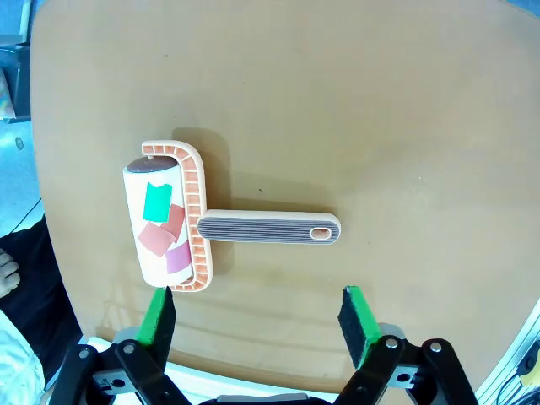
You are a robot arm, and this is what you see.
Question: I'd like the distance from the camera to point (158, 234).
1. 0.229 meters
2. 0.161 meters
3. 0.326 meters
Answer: 1

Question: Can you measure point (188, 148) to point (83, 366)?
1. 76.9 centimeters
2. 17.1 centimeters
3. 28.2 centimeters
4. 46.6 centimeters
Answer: 2

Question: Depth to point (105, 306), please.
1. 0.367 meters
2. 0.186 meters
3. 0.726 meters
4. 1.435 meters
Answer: 1

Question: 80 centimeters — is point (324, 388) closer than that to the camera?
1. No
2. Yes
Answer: 2

